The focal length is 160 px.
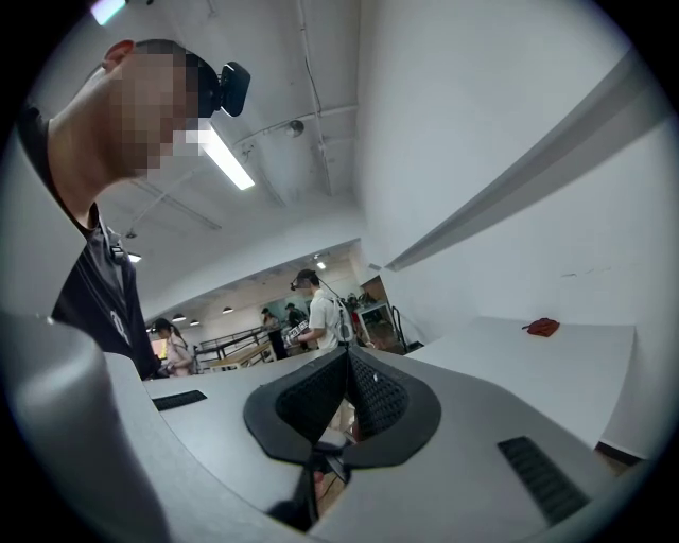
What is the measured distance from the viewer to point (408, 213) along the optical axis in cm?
111.2

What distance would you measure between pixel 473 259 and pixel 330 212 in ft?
6.874

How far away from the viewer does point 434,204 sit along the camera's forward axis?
0.793 meters

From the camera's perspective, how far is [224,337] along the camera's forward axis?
3.873m

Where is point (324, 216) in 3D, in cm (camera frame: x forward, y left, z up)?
(243.8, 28.1, 81.1)

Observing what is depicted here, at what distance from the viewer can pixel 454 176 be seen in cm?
57.2

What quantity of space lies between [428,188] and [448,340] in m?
0.882

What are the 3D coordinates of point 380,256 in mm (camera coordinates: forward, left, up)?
(2201, -535, 174)

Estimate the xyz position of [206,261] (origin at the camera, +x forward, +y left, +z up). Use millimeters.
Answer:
(2262, 2316, 122)

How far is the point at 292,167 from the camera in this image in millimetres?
1902

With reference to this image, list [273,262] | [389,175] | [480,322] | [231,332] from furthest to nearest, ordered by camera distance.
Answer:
[231,332] → [273,262] → [389,175] → [480,322]

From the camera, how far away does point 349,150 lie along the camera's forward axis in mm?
1766

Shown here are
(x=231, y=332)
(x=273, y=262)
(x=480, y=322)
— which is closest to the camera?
(x=480, y=322)

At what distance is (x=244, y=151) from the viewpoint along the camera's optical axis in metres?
1.373

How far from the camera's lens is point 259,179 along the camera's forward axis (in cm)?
193.7

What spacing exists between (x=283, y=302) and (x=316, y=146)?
145.79 inches

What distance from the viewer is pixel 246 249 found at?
90.67 inches

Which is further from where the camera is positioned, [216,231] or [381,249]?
[216,231]

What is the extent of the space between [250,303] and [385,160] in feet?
15.207

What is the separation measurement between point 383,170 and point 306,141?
1.086 m

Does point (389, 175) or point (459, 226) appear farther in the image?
point (389, 175)

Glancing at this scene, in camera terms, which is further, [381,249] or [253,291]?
[253,291]

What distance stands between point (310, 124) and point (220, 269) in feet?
7.927
